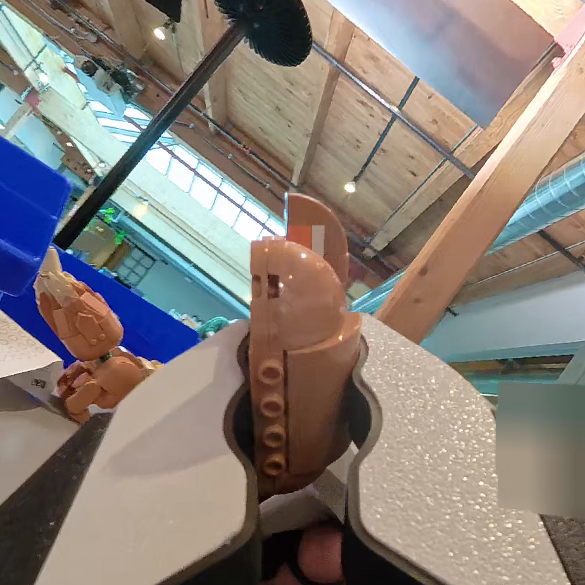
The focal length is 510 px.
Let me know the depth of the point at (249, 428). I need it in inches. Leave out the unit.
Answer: 4.0
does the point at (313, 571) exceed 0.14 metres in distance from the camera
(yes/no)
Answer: yes
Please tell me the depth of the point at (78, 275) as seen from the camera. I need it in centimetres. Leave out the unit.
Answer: 78.9
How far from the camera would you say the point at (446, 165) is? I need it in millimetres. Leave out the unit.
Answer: 4125
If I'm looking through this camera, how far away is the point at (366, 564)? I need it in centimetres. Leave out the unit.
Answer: 6.7
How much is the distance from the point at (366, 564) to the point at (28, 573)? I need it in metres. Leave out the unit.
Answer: 0.045
